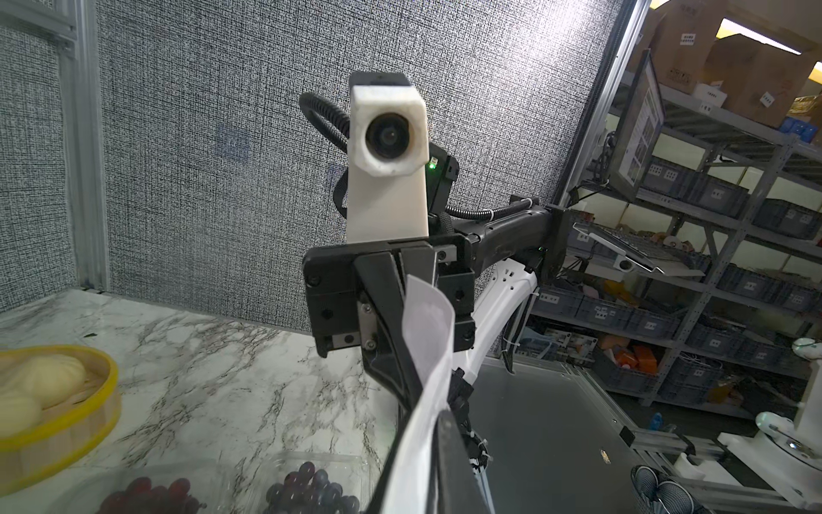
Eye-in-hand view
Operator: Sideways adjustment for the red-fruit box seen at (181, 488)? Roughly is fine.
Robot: 24 cm to the left
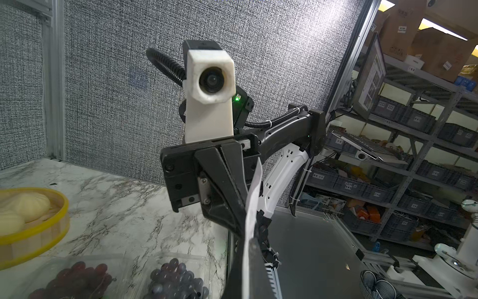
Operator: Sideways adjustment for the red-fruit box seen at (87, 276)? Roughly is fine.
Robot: 26 cm to the left
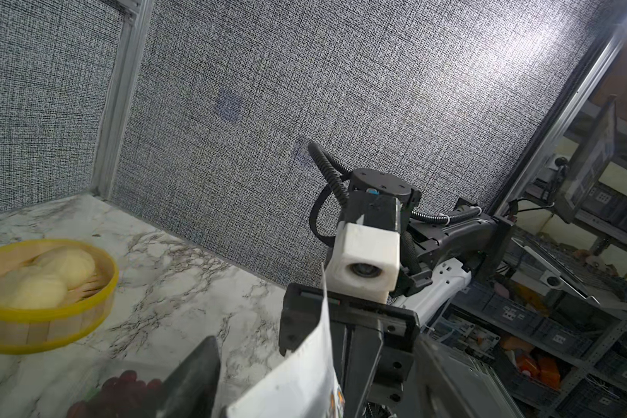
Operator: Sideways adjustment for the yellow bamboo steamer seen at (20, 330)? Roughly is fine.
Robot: 36 cm to the left
